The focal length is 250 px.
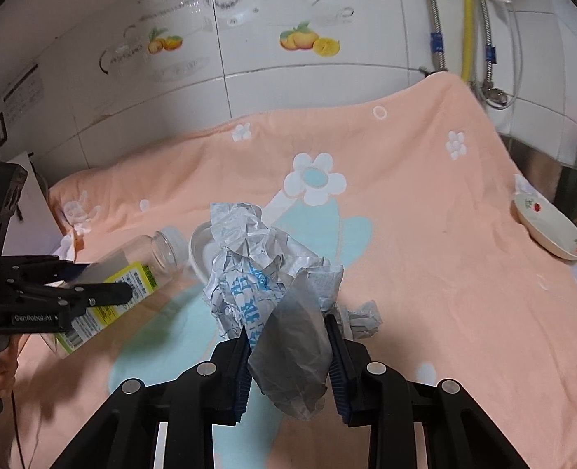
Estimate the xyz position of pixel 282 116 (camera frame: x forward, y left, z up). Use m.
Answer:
(0.387, 0.009, 0.196)

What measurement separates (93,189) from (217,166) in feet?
0.90

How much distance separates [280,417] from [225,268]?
0.12m

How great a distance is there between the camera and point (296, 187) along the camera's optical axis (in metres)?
0.41

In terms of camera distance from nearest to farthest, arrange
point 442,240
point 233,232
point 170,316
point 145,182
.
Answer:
point 233,232, point 170,316, point 442,240, point 145,182

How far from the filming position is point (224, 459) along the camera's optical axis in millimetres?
121

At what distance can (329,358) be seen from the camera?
8.6 centimetres

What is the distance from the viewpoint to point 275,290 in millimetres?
102

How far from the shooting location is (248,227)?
13.1 centimetres

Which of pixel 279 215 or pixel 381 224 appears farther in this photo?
pixel 279 215

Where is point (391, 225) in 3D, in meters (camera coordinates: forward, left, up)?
(0.326, -0.140, 0.014)

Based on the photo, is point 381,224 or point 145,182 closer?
point 381,224

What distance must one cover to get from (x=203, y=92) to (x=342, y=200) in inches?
11.71

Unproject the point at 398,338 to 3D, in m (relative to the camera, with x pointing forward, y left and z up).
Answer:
(0.191, -0.096, -0.088)

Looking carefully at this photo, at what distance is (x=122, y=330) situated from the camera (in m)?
0.22

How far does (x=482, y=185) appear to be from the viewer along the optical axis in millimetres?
310

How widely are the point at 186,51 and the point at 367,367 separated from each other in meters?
0.47

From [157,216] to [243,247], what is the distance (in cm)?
36.7

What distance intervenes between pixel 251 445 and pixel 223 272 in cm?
13.0

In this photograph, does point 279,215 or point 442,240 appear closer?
point 442,240

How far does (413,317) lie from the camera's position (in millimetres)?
206

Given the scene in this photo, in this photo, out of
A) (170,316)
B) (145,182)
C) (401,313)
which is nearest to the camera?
(401,313)

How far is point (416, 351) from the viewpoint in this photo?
177mm
